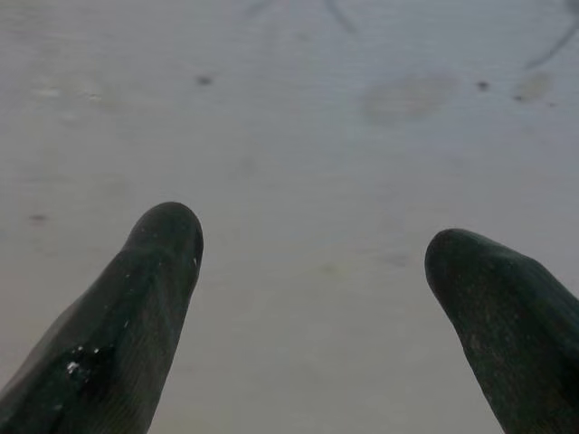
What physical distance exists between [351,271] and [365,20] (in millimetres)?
239

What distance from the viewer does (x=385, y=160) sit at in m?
0.34

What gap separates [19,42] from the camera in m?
0.31

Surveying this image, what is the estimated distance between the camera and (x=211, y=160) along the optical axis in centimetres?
34.4

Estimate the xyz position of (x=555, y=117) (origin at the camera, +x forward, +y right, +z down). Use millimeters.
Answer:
(311, 225, -84)

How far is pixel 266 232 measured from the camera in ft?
1.24

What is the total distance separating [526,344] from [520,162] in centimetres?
31.9

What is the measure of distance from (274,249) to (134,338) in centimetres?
32.3

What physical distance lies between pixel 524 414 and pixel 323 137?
284 mm

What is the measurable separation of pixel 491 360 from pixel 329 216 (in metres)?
0.29

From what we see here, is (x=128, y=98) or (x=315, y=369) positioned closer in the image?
(x=128, y=98)

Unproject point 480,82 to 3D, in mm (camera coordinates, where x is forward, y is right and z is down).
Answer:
(302, 156, -110)

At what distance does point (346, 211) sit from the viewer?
0.36m

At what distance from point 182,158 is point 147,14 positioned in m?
0.12

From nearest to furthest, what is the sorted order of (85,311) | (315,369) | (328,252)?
1. (85,311)
2. (328,252)
3. (315,369)

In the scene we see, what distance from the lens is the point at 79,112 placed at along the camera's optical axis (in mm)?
330

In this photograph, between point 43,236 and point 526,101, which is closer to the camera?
point 526,101

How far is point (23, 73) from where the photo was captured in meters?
0.32

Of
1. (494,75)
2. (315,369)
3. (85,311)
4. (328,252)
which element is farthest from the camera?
(315,369)

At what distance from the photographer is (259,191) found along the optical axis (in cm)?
35.6

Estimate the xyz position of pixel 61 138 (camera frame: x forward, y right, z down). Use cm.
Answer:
(34.2, -21.7, -7.2)

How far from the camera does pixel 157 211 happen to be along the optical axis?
0.314ft

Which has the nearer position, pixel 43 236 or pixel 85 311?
pixel 85 311
